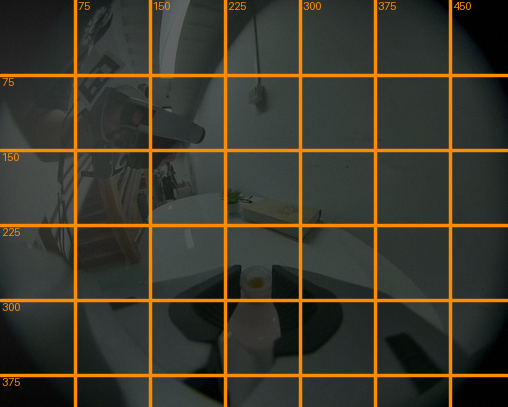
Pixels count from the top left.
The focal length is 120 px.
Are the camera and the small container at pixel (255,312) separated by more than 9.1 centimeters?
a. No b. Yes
b
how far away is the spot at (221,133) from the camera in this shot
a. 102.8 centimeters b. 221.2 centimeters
a
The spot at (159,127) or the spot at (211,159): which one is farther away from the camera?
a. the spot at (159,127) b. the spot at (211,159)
b
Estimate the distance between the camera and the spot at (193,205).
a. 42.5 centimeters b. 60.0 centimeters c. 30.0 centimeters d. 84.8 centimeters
b
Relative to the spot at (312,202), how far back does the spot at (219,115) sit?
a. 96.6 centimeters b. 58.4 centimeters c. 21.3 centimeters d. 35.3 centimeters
b
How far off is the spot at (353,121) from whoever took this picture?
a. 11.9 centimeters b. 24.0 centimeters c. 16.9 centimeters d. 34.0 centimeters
b
